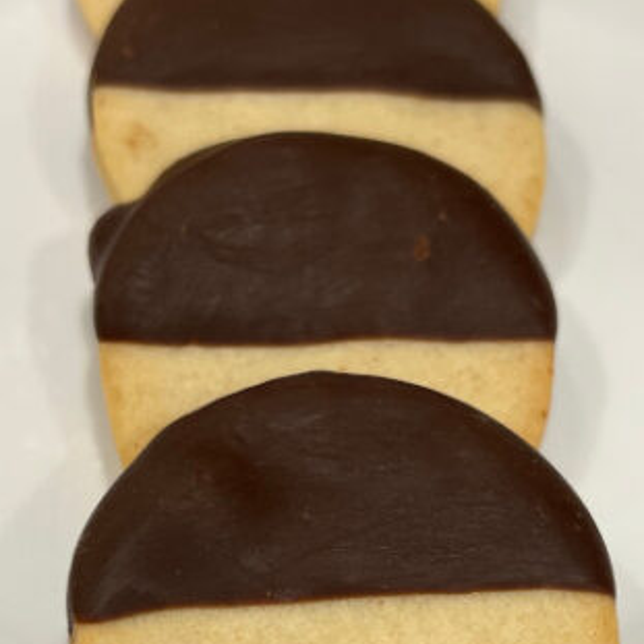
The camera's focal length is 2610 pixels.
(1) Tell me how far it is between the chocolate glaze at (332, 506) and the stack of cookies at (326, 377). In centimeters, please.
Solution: around 1.8 cm
